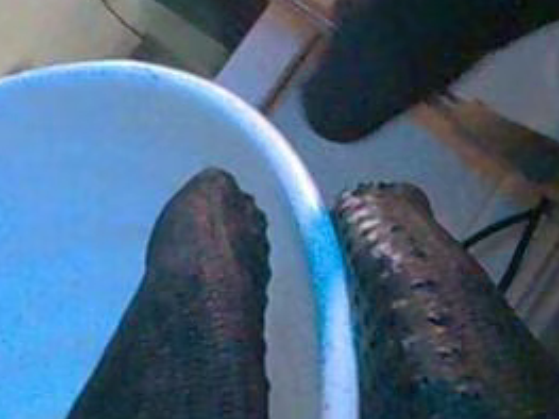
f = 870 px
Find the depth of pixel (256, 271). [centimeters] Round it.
8
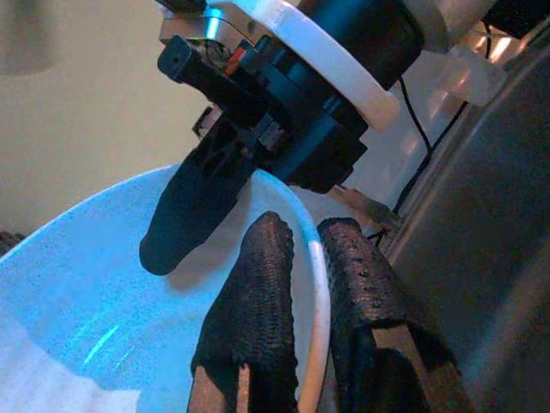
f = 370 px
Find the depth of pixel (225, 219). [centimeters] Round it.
15
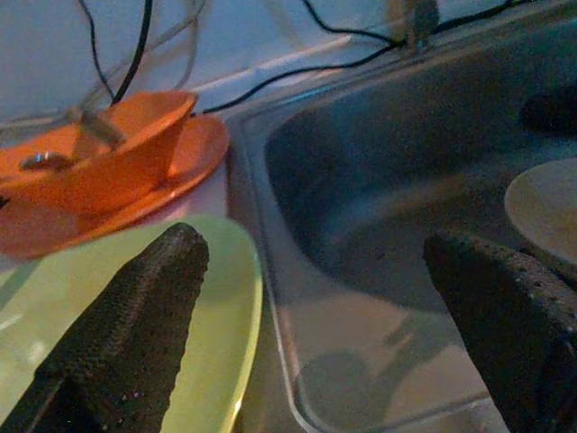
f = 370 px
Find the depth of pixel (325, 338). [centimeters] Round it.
16
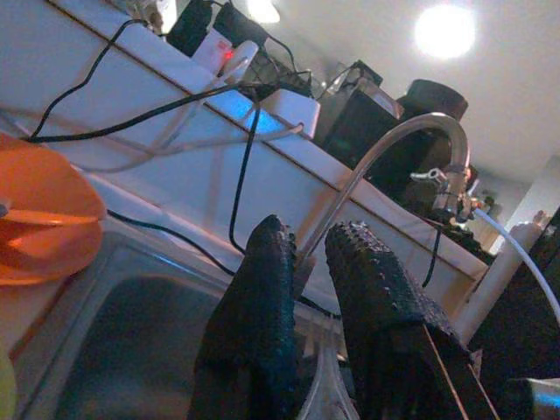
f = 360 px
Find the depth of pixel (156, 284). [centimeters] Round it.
41
